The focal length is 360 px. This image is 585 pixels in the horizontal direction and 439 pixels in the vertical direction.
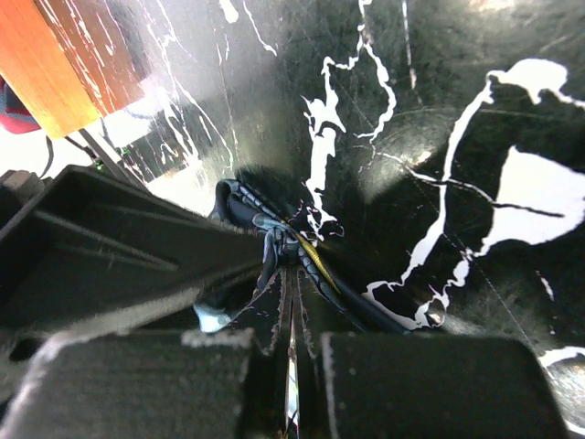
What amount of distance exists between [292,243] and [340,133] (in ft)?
0.200

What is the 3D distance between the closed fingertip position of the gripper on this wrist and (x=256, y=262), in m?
0.022

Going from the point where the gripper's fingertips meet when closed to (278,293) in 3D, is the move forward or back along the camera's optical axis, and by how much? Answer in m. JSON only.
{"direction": "back", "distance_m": 0.040}

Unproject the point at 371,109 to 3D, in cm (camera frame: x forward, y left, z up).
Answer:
(7.1, -1.5, 2.3)

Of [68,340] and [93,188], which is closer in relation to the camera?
[68,340]

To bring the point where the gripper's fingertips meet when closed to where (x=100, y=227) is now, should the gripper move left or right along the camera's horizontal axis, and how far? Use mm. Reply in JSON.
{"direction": "left", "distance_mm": 69}

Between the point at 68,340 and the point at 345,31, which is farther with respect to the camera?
the point at 345,31

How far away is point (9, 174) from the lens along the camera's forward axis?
0.410 feet

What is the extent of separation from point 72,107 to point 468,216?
0.365m

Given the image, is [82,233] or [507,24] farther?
[82,233]

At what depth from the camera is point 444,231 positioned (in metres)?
0.076

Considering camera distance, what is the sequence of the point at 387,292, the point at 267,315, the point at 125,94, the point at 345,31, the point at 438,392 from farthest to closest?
the point at 125,94 → the point at 387,292 → the point at 267,315 → the point at 345,31 → the point at 438,392

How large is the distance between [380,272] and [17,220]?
0.367 ft

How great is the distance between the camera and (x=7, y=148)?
65.0cm

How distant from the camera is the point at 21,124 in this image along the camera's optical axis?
315mm

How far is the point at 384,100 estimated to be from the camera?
0.068 meters

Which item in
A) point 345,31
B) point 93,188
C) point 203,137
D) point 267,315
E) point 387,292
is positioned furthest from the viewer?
point 203,137

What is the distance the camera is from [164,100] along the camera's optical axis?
169 millimetres

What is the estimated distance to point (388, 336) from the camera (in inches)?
1.36

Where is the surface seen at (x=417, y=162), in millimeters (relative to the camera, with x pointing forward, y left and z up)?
(70, -24, 12)

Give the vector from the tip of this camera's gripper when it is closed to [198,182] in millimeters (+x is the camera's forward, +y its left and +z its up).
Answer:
(60, 55, 43)

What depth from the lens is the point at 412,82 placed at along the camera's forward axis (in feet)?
0.199

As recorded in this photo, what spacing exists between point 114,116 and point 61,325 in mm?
240

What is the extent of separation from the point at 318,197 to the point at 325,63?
1.72 inches

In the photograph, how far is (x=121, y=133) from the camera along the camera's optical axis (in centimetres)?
30.9

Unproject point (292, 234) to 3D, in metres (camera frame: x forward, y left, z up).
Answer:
(0.137, 0.002, -0.004)
